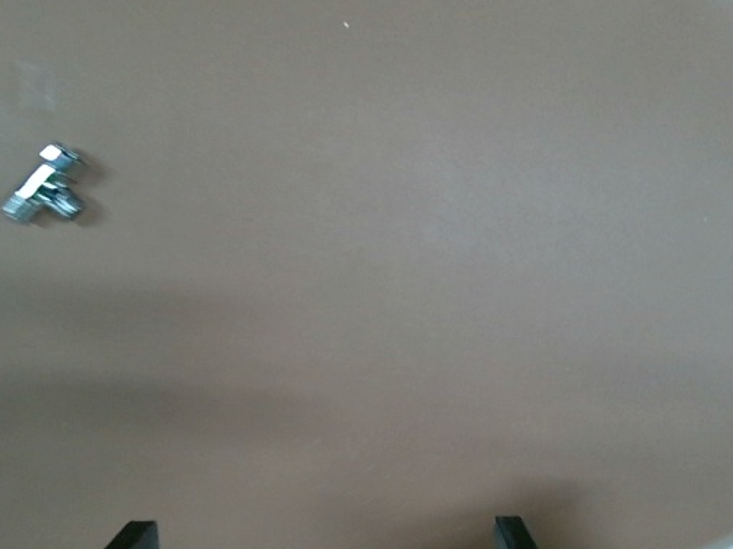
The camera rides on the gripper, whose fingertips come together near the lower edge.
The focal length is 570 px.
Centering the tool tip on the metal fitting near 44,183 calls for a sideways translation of 0.200m to the left.
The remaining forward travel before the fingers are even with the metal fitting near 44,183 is 0.216m.
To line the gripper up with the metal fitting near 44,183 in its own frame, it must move 0.132m up.
